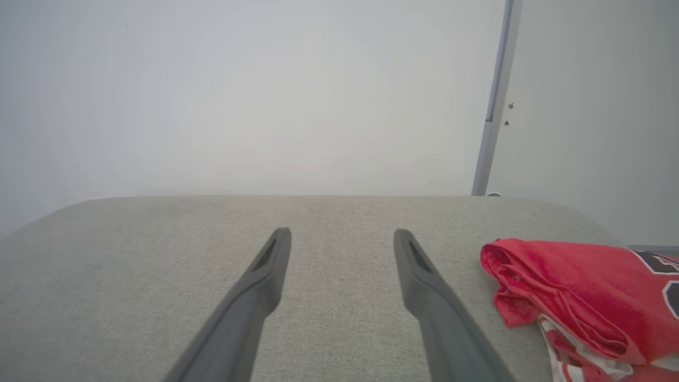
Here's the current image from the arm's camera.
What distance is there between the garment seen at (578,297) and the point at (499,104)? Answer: 47.2 centimeters
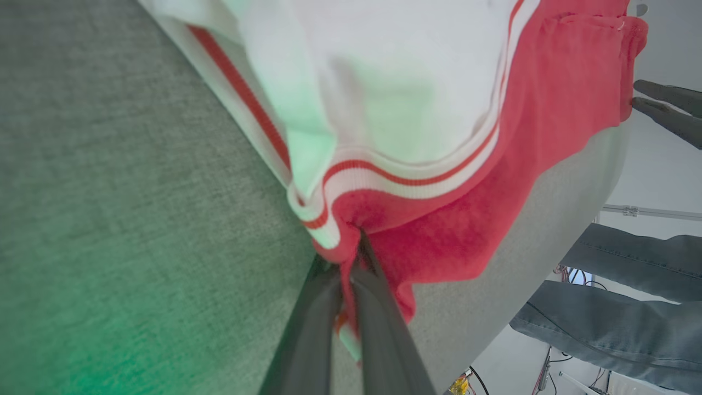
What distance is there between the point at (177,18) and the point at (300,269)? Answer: 8.5 centimeters
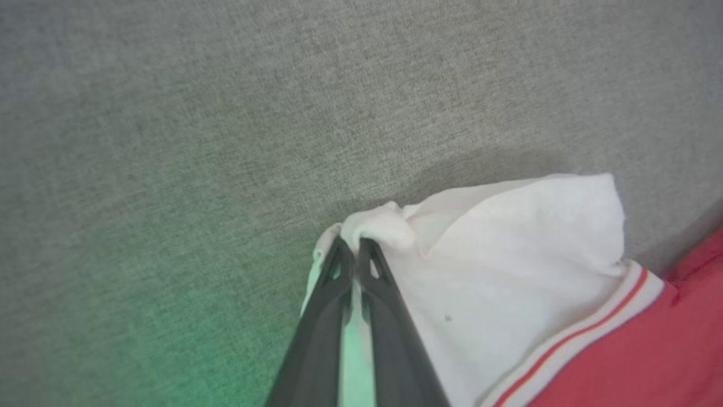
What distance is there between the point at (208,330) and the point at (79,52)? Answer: 10.0 centimeters
